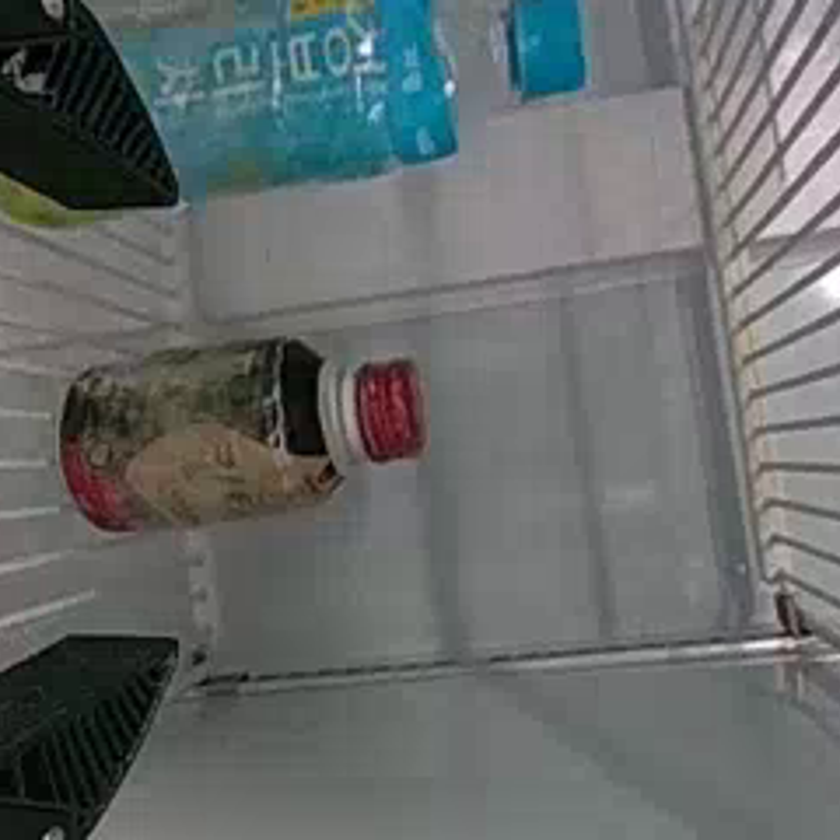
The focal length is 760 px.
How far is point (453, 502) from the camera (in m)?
0.399
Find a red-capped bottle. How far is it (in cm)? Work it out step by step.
Position in the image: (218, 432)
Edges: (59, 451), (421, 412)
Size in the image = √((421 - 59)² + (451 - 412)²) = 364 px
True size ≈ 12.9 cm
Depth = focal length × true size / size in the image = 760 × 12.9 / 364 = 26.9 cm
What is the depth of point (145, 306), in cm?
37.0
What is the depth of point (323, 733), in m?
0.294
